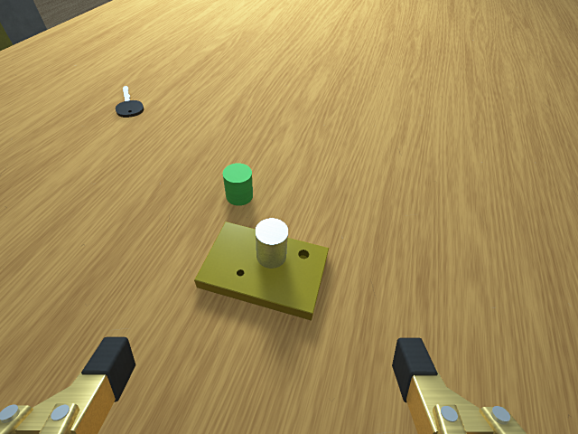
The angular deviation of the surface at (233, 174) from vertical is 90 deg.
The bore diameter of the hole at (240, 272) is 0.5 centimetres.
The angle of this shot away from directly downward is 40 deg.
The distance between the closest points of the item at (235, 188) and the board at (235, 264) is 2.6 centimetres.
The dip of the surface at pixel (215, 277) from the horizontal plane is 0 deg.
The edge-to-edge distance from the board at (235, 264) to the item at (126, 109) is 18.8 centimetres.
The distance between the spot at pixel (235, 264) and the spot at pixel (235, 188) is 6.5 centimetres.
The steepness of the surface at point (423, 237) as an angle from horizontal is 0 deg.
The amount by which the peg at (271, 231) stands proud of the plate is 2.8 centimetres.
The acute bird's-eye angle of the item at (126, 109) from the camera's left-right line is 68 deg.
